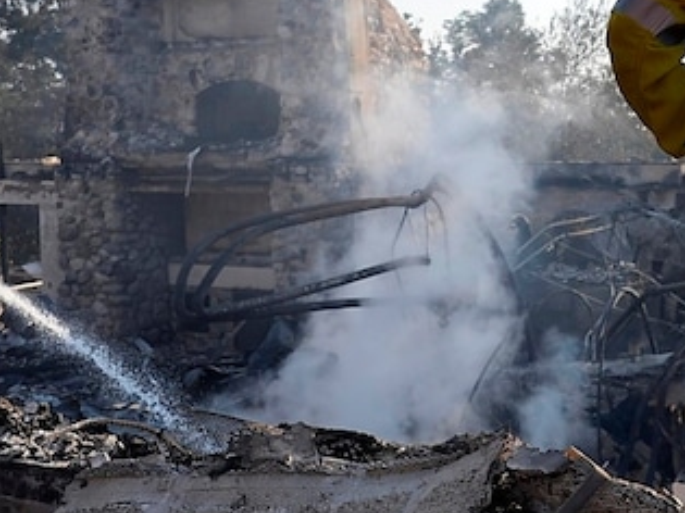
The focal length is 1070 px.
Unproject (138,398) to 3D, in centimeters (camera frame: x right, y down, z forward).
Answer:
(-219, 155, 1206)

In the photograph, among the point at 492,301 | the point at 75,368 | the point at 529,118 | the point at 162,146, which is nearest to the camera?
the point at 492,301

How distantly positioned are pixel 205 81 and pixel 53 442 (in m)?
13.0

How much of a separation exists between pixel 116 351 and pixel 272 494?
13.4 metres

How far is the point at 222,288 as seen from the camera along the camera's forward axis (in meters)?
17.4

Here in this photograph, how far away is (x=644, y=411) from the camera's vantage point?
677 cm

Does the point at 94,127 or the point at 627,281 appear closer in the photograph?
the point at 627,281

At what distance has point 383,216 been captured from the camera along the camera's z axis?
14.6 metres

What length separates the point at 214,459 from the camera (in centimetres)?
353

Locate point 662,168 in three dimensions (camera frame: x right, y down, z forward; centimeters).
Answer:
(478, -132, 1551)

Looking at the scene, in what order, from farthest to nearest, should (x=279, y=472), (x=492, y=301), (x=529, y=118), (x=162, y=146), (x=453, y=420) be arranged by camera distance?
(x=529, y=118) > (x=162, y=146) > (x=492, y=301) > (x=453, y=420) > (x=279, y=472)

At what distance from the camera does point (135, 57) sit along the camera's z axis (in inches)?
665

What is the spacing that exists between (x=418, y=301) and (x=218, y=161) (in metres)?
6.07

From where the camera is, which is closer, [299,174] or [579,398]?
[579,398]

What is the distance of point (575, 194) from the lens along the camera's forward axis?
15796mm

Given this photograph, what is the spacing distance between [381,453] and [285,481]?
23.1 inches

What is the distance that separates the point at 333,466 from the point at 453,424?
5.90m

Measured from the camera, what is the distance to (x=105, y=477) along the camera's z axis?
3473mm

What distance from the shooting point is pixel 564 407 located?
7797 millimetres

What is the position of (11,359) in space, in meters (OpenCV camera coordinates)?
(-4.07, 1.28, 13.98)

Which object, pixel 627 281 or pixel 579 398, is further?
pixel 627 281

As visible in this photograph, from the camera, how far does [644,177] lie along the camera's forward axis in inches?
615

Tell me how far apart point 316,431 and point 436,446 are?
0.68 metres
